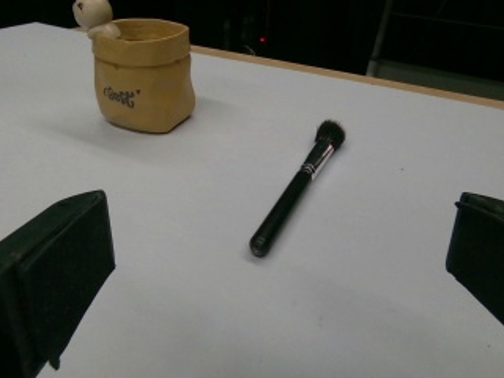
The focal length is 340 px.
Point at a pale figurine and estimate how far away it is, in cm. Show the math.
Pixel: (96, 27)
Opposite edges: (77, 20), (113, 17)
Size in pixels = sqrt((113 - 77)^2 + (20 - 17)^2) = 36 px
Real size: about 2.6 cm
Distance from the camera = focal length * real size / size in pixels = 340 * 2.6 / 36 = 24.6 cm
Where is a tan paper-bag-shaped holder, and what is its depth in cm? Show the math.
Pixel: (145, 96)
Opposite edges: (94, 77), (189, 73)
Size in pixels = sqrt((189 - 94)^2 + (77 - 73)^2) = 95 px
Real size: about 7.7 cm
Distance from the camera = focal length * real size / size in pixels = 340 * 7.7 / 95 = 27.6 cm
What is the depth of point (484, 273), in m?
0.081
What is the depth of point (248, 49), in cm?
196.4
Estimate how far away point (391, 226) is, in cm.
20.4
